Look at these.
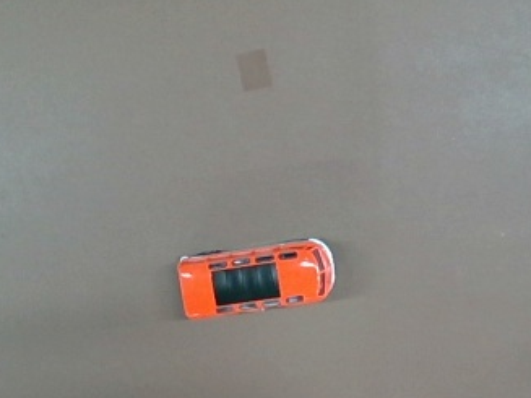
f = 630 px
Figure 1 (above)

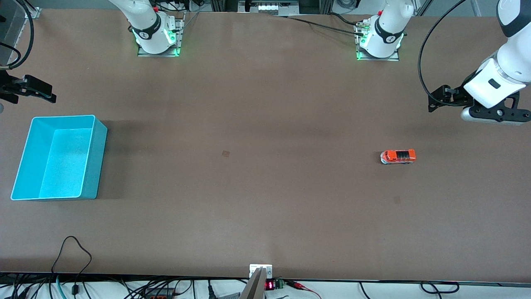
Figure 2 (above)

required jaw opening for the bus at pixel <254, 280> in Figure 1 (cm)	5
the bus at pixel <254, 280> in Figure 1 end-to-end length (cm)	12
